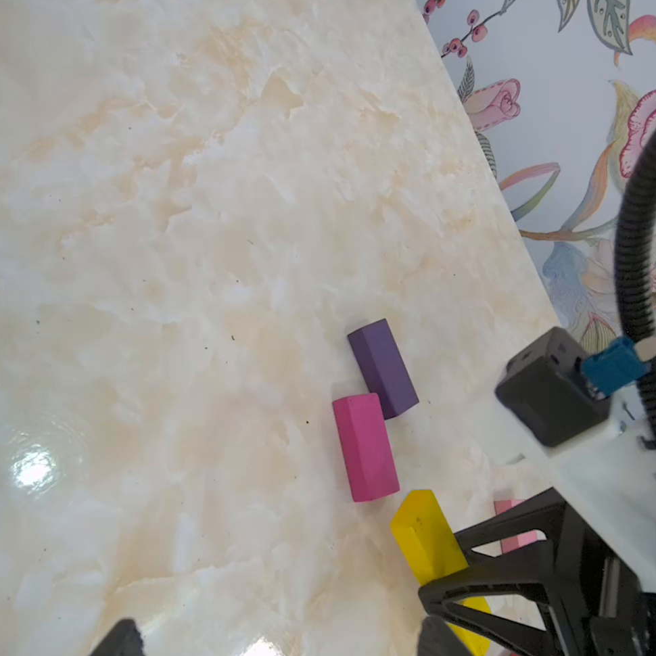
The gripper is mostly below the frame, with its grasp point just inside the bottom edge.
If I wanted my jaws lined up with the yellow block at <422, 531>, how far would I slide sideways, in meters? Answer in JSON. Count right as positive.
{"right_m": 0.071}
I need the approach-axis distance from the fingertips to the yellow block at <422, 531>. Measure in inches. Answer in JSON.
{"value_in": 4.5}
